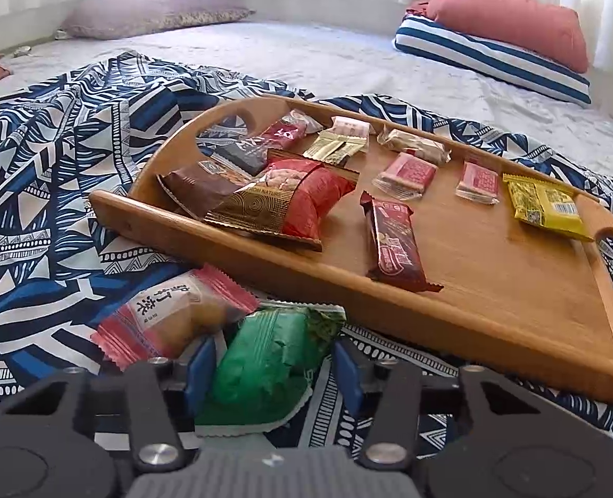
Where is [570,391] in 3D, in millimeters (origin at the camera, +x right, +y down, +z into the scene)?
(140, 73, 159)

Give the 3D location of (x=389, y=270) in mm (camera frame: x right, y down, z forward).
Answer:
(42, 11, 193)

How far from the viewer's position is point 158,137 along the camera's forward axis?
32.0 cm

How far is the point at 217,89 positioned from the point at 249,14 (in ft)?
3.88

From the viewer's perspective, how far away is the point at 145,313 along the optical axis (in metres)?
0.15

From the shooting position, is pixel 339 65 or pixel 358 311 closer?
pixel 358 311

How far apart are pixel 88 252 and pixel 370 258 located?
0.17 metres

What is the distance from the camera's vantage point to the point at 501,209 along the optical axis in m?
0.29

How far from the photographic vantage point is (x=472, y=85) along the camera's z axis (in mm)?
745

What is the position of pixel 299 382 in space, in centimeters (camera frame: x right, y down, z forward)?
(-0.2, 4.5, 12.6)

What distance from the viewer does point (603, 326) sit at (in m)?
0.20

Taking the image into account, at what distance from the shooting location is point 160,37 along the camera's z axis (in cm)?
93.0

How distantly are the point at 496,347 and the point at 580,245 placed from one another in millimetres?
188

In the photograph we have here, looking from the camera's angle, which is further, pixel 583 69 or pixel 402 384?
pixel 583 69

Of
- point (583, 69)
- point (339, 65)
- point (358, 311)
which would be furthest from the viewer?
point (583, 69)

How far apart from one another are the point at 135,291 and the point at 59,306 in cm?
4.2

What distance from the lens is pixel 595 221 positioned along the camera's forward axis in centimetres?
28.0

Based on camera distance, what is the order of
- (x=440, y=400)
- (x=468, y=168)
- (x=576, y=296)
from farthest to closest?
(x=468, y=168)
(x=576, y=296)
(x=440, y=400)

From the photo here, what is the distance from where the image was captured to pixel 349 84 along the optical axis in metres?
0.59

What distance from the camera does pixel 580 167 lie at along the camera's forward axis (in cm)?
43.2

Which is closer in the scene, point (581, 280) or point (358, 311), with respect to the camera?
point (358, 311)

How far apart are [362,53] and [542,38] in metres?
0.60

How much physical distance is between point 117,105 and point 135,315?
24.1 cm
